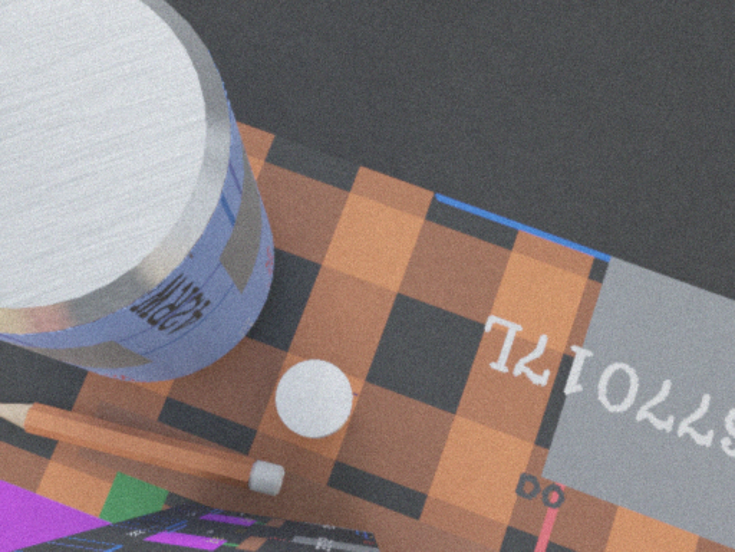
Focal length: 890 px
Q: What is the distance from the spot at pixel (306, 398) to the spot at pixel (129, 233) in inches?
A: 3.9 inches
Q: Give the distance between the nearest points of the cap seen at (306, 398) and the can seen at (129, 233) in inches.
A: 0.7 inches
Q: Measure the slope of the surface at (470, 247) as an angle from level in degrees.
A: 0 deg
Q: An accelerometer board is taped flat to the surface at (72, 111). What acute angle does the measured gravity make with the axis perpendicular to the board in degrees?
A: 0 deg
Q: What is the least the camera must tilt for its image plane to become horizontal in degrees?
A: 12 deg
